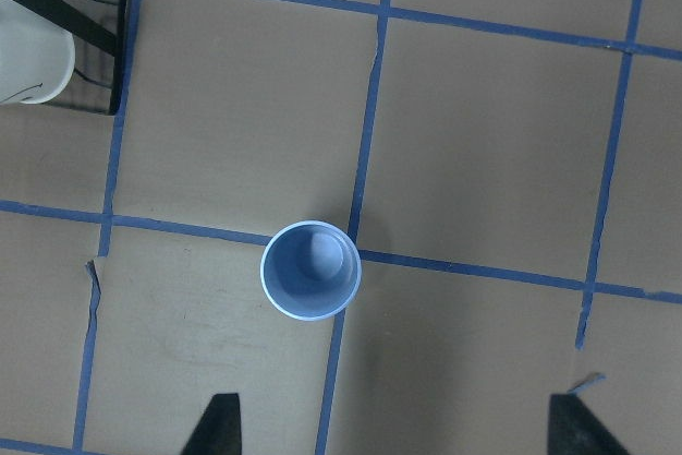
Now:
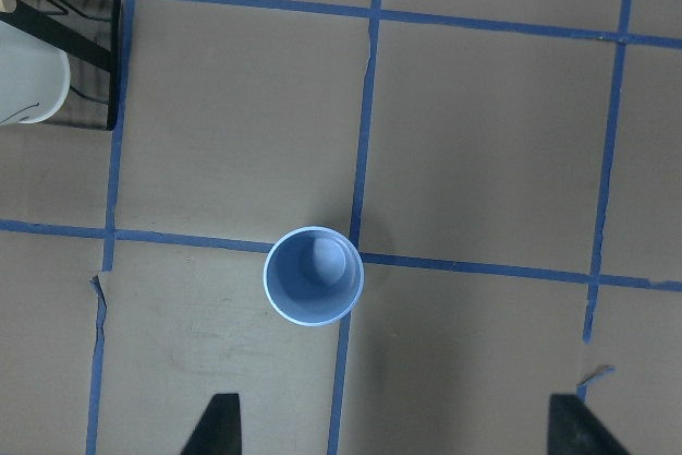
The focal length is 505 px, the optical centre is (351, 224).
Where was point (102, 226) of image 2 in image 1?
[100, 211]
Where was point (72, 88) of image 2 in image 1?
[76, 71]
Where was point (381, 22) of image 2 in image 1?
[390, 20]
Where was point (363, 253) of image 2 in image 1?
[361, 250]
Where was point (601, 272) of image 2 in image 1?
[597, 280]
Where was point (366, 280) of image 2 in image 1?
[363, 277]
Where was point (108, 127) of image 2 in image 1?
[110, 111]
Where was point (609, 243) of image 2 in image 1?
[606, 252]
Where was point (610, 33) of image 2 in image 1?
[617, 42]
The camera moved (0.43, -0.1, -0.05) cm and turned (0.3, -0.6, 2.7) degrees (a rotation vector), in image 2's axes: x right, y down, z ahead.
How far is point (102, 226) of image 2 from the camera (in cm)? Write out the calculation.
Same point in image 1: (100, 211)
Lens distortion: small
Corrected for the turn = (100, 211) rotated by (-0.3, 0.6, -2.7) degrees = (106, 225)
Parallax in x = 106 − 102 = 4 px, too small to triangulate
Depth ≈ 49.7 cm
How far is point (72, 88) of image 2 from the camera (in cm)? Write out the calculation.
Same point in image 1: (76, 71)
Lens distortion: small
Corrected for the turn = (76, 71) rotated by (-0.3, 0.6, -2.7) degrees = (76, 88)
Parallax in x = 76 − 72 = 4 px, too small to triangulate
Depth ≈ 47.7 cm
